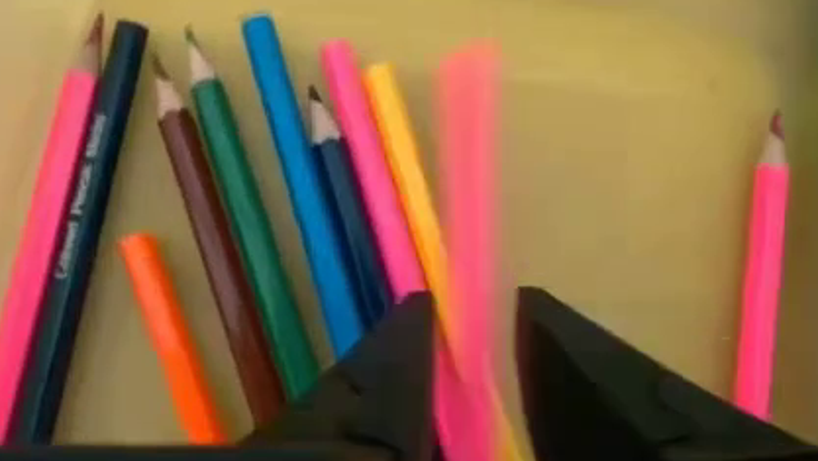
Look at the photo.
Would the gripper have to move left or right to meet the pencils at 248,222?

Left.

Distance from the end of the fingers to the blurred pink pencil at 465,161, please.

4.5 centimeters.

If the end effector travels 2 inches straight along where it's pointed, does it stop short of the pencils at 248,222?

No.

